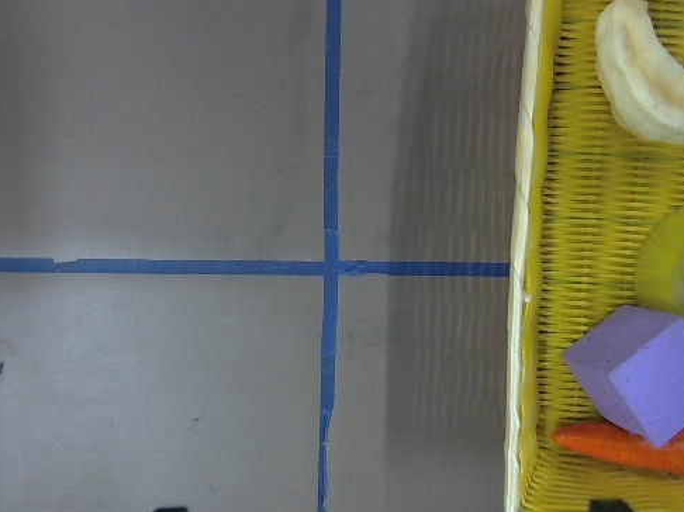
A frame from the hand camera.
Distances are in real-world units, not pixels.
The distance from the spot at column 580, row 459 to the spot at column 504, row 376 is 7.7 cm.
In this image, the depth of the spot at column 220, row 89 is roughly 43.9 cm.
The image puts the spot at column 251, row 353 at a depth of 45.6 cm.
